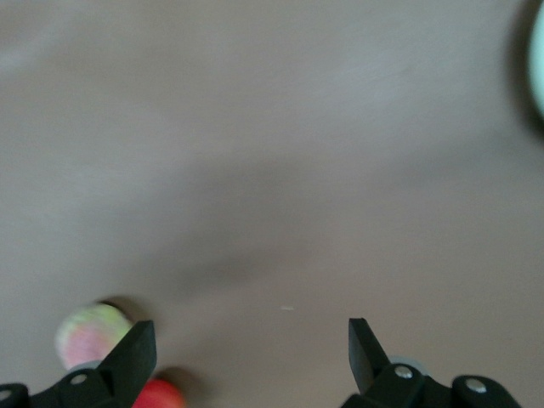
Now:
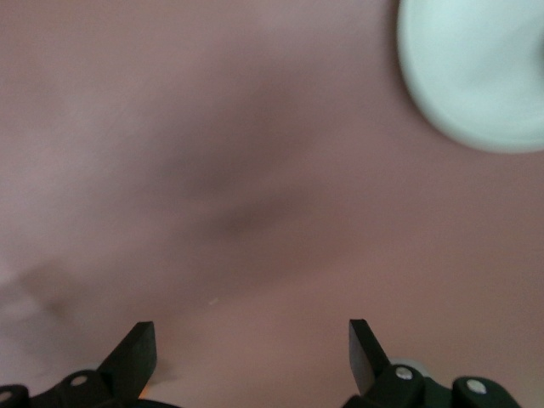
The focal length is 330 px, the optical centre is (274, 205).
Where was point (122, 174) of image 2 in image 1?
[232, 155]
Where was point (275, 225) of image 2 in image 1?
[377, 227]
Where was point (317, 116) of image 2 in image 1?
[439, 119]
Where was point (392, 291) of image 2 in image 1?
[483, 314]
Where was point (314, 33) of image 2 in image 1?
[450, 45]
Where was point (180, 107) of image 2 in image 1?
[312, 95]
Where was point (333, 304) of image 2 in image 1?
[419, 326]
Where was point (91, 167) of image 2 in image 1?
[202, 144]
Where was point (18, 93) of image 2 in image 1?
[154, 63]
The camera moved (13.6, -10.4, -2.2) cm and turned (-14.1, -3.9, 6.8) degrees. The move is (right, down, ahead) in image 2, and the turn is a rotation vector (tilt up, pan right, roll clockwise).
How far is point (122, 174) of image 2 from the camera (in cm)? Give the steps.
Same point in image 1: (232, 155)
Lens distortion: small
With the camera's turn undone = (232, 155) rotated by (14.1, 3.9, -6.8) degrees = (242, 72)
Shift in x = 242 − 122 = 120 px
Pixels from centre = 242 − 274 = -32 px
Depth = (focal length × move right − pixels from centre × move ahead) ÷ shift = (330 × 13.6 − (-32) × (-2.2)) ÷ 120 = (4488 − 70.4) ÷ 120 = 4417.6 ÷ 120 = 36.8 cm
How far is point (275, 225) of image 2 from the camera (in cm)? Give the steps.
Same point in image 1: (377, 227)
Lens distortion: small
With the camera's turn undone = (377, 227) rotated by (14.1, 3.9, -6.8) degrees = (402, 130)
Shift in x = 402 − 275 = 127 px
Pixels from centre = 402 − 274 = 128 px
Depth = (focal length × move right − pixels from centre × move ahead) ÷ shift = (330 × 13.6 − 128 × (-2.2)) ÷ 127 = (4488 − (-281.6)) ÷ 127 = 4769.6 ÷ 127 = 37.6 cm
